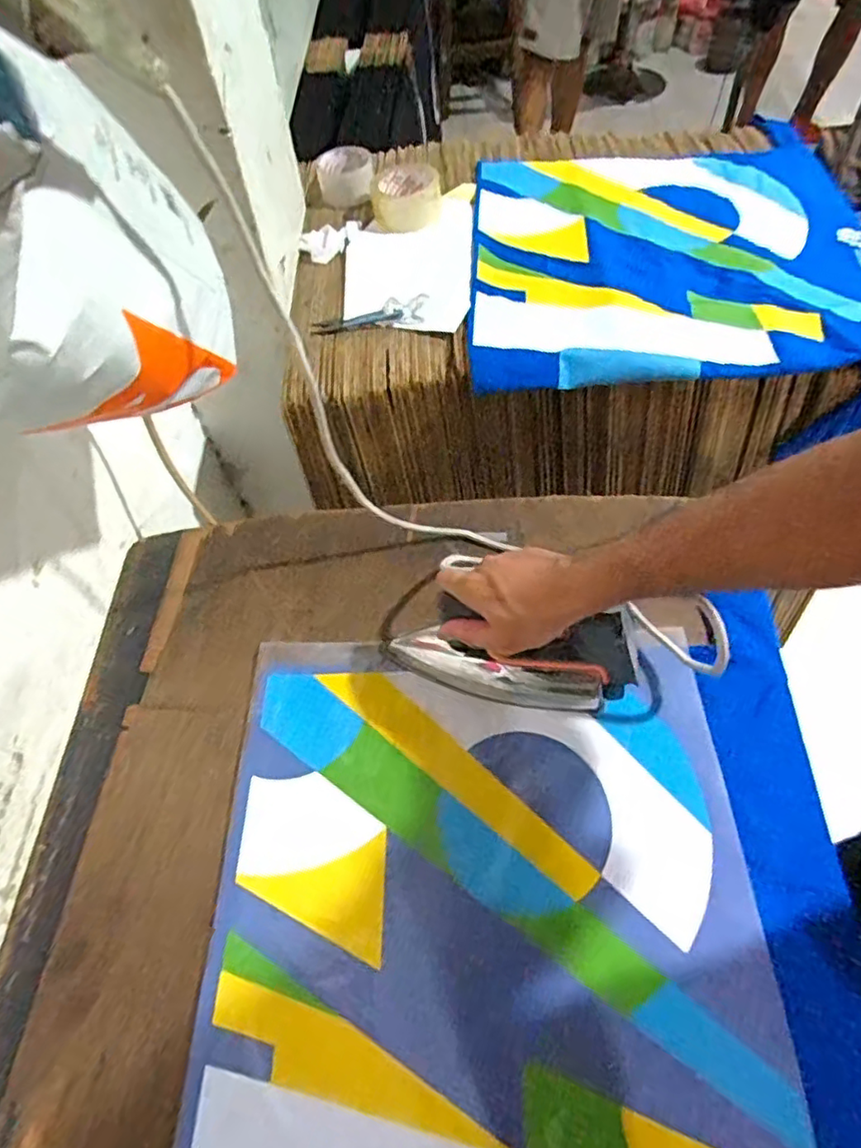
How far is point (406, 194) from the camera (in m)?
0.91
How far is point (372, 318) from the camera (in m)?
0.81
